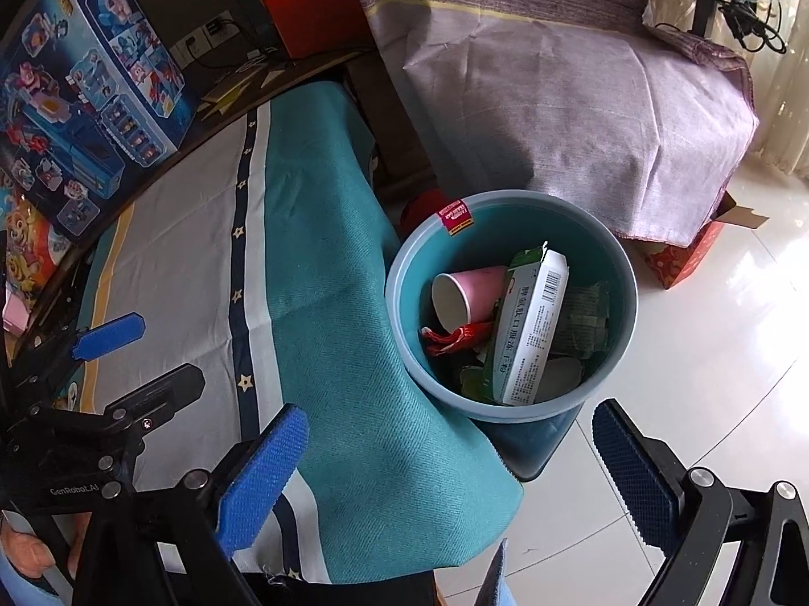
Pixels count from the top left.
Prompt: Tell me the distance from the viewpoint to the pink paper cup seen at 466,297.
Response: 0.357 meters

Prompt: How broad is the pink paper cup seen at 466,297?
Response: 0.076 meters

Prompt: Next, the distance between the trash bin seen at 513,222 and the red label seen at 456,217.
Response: 0.065 meters

